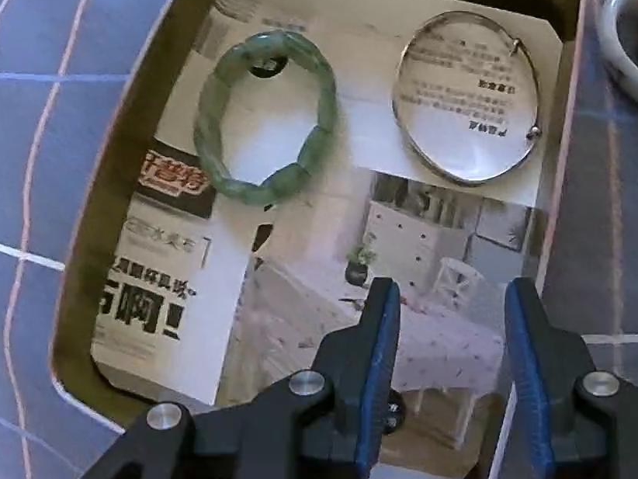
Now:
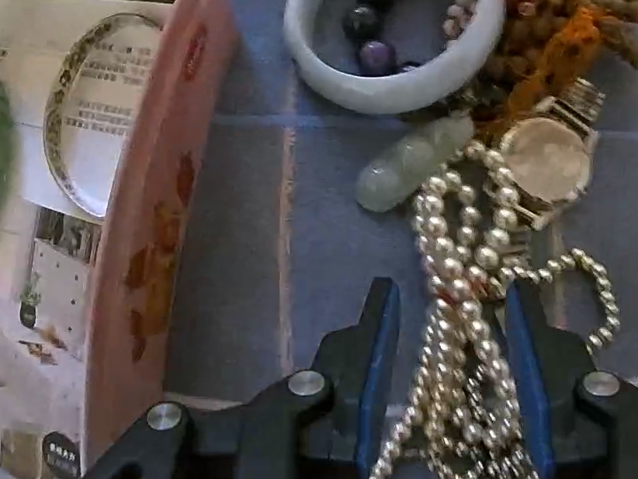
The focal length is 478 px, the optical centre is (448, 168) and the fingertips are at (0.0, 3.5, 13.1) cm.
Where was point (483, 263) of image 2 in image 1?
out of view
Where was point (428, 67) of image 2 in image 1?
out of view
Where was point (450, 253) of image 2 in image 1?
out of view
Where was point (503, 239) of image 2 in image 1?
out of view
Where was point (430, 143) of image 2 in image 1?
out of view
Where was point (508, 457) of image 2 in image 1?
out of view
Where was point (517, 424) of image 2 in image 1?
out of view
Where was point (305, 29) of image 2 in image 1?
[620, 47]
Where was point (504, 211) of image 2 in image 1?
out of view
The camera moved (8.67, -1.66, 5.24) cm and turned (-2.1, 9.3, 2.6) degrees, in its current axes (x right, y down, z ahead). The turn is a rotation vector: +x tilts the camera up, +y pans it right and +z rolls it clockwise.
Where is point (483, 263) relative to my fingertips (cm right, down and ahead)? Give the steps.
Match in image 1: out of view, so can't triangulate
Depth by eye ≈ 14.1 cm
Right of the camera = (x − centre x) × depth / focal length = (483 − 448) × 14.1 / 478 = 1.0 cm
Down from the camera = (y − centre y) × depth / focal length = (263 − 168) × 14.1 / 478 = 2.8 cm
Offset = (right, down, depth) − fingertips = (1.0, 2.8, 14.1) − (0.0, 3.5, 13.1) = (1.0, -0.7, 1.0) cm
Would the fingertips close on that exact spot? maybe
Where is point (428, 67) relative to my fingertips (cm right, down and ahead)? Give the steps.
Match in image 1: out of view, so can't triangulate
Depth by eye ≈ 13.5 cm
Right of the camera = (x − centre x) × depth / focal length = (428 − 448) × 13.5 / 478 = -0.6 cm
Down from the camera = (y − centre y) × depth / focal length = (67 − 168) × 13.5 / 478 = -2.9 cm
Offset = (right, down, depth) − fingertips = (-0.6, -2.9, 13.5) − (0.0, 3.5, 13.1) = (-0.6, -6.4, 0.4) cm
Would the fingertips close on that exact spot? no
